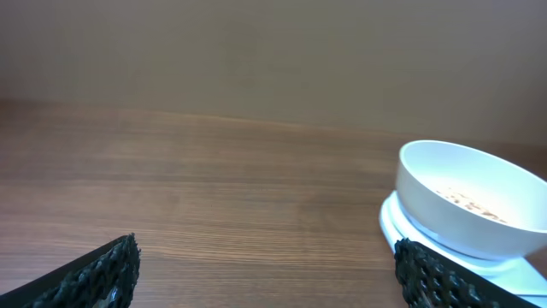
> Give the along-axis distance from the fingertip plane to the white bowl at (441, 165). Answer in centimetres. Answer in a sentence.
The forward offset of the white bowl at (441, 165) from the gripper's fingertips along the gripper's axis is 26 cm.
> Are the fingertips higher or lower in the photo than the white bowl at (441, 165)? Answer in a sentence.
In the photo, the fingertips appear lower than the white bowl at (441, 165).
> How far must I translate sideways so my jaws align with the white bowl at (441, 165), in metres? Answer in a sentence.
The lateral move that lines the hand up with the white bowl at (441, 165) is 0.23 m right.
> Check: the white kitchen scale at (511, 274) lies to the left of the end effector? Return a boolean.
false
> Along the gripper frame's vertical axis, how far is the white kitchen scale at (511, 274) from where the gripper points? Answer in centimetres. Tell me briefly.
The gripper should go 17 cm down.
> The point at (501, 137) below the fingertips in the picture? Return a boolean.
False.
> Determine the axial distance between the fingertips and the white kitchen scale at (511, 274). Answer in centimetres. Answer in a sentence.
The along-axis distance from the fingertips to the white kitchen scale at (511, 274) works out to 14 cm.
